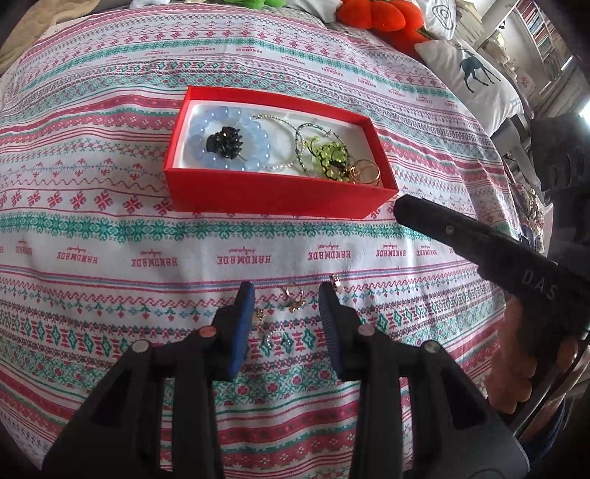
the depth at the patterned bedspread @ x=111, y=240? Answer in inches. 5.4
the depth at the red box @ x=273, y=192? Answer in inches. 6.1
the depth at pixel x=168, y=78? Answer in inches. 7.7
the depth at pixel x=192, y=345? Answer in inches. 2.8
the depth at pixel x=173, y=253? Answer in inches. 5.9
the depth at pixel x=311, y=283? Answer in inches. 7.0
